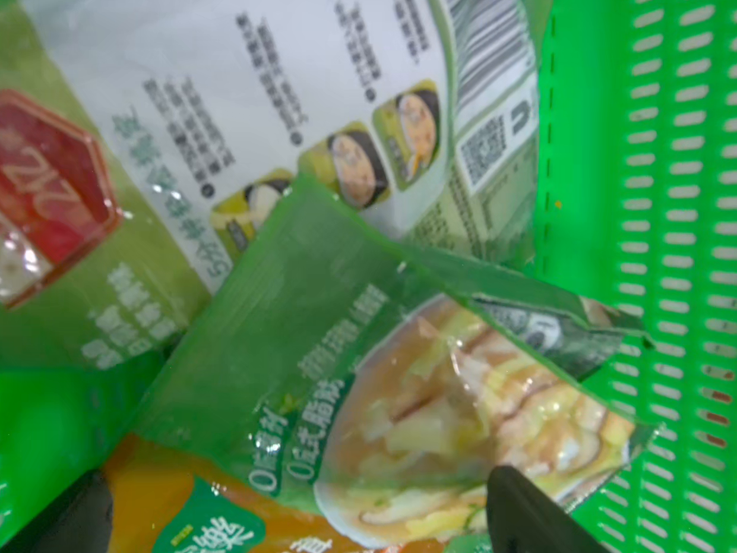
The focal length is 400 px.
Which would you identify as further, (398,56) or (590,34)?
(590,34)

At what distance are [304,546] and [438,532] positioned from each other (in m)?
0.038

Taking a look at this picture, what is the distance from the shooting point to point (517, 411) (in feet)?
0.335

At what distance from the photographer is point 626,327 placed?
0.133m

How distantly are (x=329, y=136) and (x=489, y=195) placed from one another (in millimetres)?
56

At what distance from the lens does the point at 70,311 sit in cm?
5.9

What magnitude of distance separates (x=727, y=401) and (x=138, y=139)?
0.184 m

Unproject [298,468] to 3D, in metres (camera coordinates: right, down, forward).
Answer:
(-0.017, 0.041, 0.091)

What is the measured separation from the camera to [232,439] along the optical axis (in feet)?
0.279

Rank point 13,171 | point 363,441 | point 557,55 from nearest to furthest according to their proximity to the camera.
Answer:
point 13,171
point 363,441
point 557,55

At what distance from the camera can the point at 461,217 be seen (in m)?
0.107

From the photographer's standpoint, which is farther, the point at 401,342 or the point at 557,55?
the point at 557,55

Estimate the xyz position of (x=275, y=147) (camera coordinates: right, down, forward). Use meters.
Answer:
(-0.017, -0.021, 0.067)

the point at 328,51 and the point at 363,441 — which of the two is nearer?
the point at 328,51

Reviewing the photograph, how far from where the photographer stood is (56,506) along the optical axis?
0.236 feet

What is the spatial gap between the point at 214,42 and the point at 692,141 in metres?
0.152

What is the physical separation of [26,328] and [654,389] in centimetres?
19.3

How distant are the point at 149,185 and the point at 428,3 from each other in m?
0.061

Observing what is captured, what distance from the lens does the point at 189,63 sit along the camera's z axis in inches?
2.24

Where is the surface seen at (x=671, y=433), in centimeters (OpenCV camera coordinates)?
(10.4, 5.2, 16.3)

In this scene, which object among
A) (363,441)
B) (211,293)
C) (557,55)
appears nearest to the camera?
(211,293)

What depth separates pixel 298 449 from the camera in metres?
0.089

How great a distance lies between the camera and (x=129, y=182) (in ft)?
0.188
